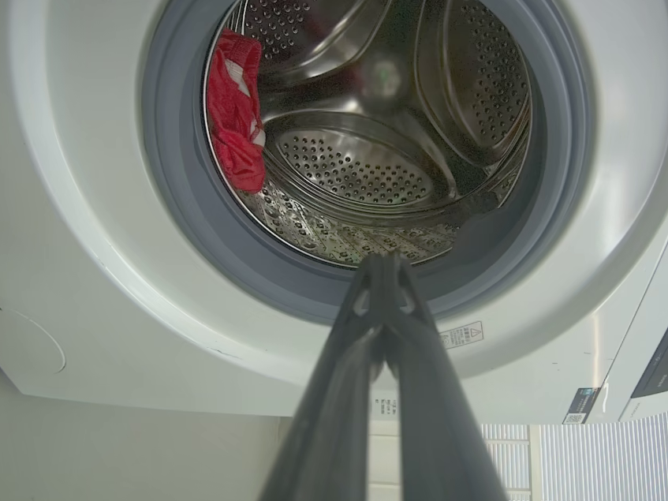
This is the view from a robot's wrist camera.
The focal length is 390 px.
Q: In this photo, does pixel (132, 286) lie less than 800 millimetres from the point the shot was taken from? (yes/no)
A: Yes
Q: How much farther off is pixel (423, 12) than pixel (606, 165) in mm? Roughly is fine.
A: 283
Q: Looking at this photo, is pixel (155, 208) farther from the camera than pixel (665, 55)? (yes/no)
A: Yes
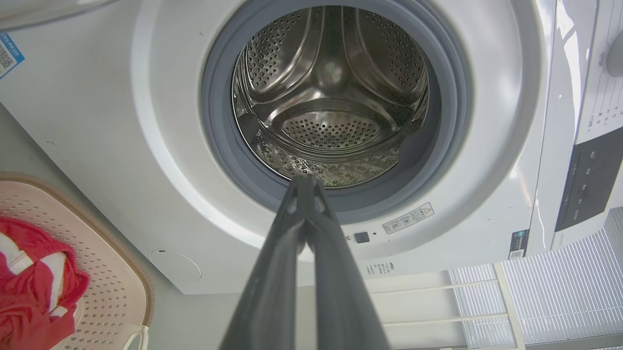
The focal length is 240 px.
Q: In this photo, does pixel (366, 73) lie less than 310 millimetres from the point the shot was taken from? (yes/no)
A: No
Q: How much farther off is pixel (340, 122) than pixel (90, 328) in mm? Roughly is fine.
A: 359
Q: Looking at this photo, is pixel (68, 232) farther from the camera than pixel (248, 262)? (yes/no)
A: No
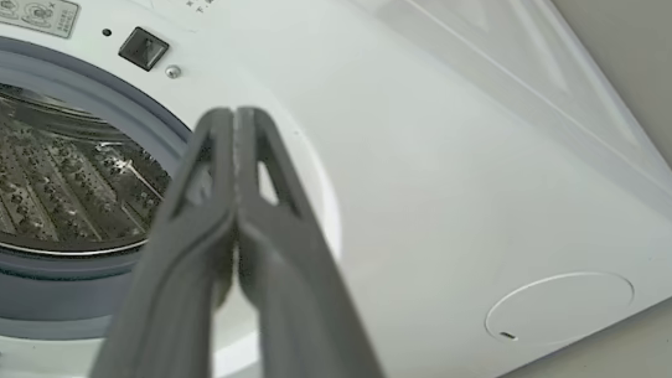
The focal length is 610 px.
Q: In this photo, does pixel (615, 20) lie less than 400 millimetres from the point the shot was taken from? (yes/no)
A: No
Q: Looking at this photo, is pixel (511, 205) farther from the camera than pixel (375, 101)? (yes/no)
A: Yes
